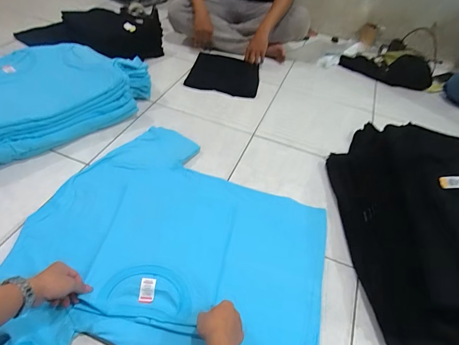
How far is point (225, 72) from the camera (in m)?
1.376
